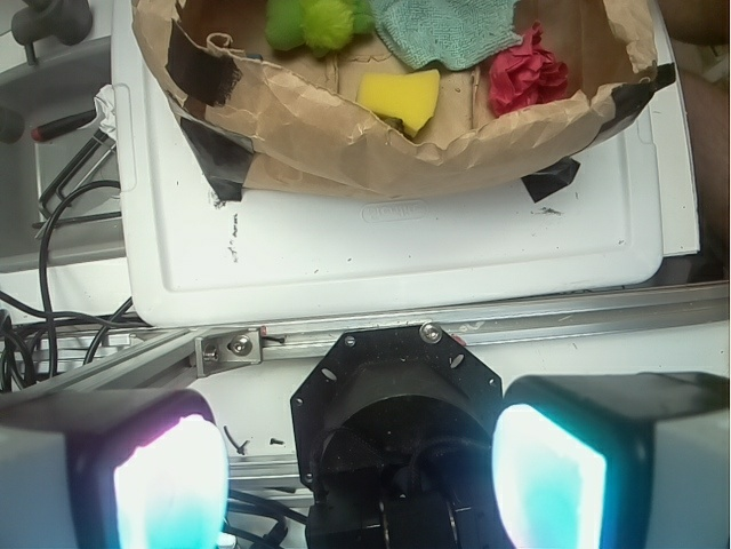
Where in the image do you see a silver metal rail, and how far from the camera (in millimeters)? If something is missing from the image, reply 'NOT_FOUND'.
[458, 325], 268 millimeters
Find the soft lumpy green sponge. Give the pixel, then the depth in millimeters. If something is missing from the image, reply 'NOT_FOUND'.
[312, 23], 251 millimeters
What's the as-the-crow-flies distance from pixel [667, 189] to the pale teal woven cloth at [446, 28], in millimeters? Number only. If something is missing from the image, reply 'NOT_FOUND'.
205
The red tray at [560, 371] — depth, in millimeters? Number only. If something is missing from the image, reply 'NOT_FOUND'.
NOT_FOUND
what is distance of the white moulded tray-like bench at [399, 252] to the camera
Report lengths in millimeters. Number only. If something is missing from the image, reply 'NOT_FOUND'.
271
